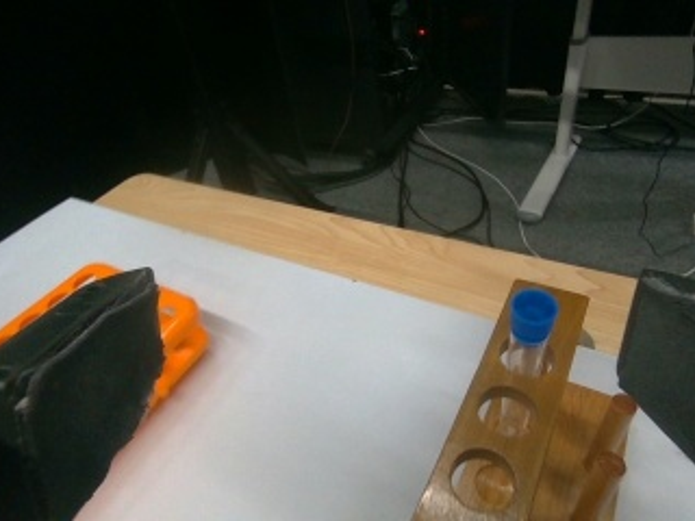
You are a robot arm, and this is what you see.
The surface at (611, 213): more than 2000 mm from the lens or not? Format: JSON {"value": false}
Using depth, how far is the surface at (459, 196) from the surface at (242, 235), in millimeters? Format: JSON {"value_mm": 1181}
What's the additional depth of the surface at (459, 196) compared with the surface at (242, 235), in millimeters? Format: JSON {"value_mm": 1065}
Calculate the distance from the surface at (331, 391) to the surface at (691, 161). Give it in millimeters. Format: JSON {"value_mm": 1672}
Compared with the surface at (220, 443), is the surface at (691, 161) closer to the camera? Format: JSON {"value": false}
